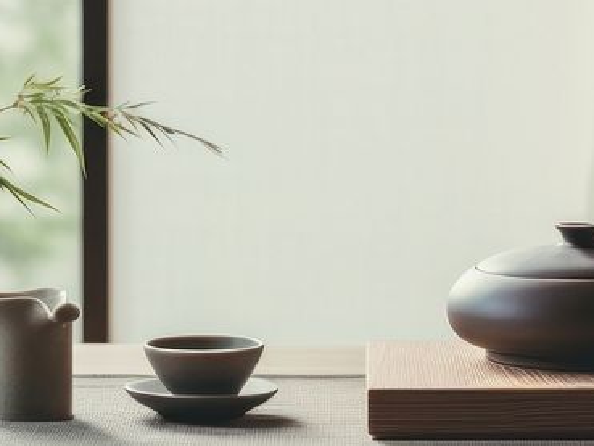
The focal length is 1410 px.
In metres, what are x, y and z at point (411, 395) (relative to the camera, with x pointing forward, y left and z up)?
(1.16, -0.09, -0.14)

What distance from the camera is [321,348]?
1.63 m

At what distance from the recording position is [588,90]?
2.45 meters

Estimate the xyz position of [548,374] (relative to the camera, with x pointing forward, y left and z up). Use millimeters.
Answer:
(1233, -213, -128)

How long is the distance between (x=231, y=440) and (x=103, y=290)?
1.32 m

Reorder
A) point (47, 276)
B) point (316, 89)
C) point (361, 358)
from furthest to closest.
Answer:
1. point (47, 276)
2. point (316, 89)
3. point (361, 358)

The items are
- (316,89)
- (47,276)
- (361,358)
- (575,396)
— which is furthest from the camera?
(47,276)

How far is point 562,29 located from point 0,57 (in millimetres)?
2421

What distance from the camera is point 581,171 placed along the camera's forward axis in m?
2.47

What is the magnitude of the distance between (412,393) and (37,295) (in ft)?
1.18

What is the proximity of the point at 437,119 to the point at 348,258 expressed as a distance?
0.28 m

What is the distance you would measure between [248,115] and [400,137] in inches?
10.3

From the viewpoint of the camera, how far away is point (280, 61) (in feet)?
7.88

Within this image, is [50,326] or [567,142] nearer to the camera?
[50,326]

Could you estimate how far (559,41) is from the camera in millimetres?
2439

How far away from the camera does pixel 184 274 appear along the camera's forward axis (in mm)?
2454

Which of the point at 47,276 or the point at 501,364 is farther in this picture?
the point at 47,276

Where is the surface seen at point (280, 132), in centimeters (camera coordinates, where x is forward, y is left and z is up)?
(242, 3, 15)

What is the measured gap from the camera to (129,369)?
1.48 metres

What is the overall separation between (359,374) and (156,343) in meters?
0.25

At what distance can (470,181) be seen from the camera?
2.45m

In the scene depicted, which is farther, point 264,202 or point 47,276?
point 47,276

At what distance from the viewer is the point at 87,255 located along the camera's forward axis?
244 centimetres
